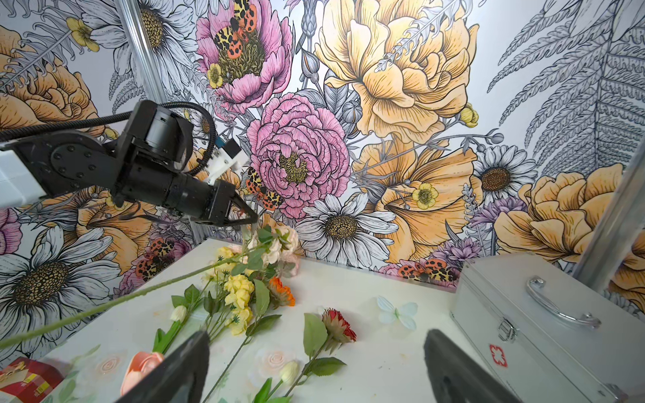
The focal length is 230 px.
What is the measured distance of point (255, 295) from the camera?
0.619m

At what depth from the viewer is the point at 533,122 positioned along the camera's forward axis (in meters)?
0.448

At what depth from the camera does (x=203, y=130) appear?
766 mm

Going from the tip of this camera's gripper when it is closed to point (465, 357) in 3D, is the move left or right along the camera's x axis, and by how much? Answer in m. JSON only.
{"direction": "right", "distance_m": 0.049}

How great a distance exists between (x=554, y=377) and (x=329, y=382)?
34.9cm

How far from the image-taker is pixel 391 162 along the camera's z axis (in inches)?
22.95

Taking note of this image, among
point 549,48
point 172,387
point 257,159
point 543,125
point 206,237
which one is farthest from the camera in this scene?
point 206,237

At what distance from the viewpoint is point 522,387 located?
0.372 metres

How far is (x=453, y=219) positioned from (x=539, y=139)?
0.224m

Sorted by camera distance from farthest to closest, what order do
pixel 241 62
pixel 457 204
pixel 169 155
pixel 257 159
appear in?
1. pixel 257 159
2. pixel 241 62
3. pixel 457 204
4. pixel 169 155

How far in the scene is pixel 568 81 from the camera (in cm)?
40.8

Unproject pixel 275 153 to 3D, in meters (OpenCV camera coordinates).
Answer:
(-0.129, -0.166, 0.703)

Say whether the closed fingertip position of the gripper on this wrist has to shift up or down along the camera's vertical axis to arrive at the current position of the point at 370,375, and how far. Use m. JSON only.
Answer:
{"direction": "down", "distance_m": 0.252}

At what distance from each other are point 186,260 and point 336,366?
0.598 metres

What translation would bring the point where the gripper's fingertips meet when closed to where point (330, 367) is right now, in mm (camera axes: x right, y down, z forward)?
(27, 242, 357)

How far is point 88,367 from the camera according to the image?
1.591 ft

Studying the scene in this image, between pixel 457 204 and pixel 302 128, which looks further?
pixel 302 128

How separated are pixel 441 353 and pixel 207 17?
0.820 metres

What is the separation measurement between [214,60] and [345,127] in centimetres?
42.5

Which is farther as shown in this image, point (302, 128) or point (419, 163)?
point (302, 128)

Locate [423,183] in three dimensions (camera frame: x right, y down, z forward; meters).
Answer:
(0.271, -0.064, 0.574)

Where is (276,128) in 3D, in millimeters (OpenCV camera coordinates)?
(-117, -227, 664)

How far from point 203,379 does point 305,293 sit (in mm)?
560

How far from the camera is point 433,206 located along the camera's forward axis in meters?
0.588

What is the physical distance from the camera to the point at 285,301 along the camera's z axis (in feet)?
1.897

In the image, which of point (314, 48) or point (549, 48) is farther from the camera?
point (314, 48)

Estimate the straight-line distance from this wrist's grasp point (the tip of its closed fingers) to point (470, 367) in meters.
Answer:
0.054
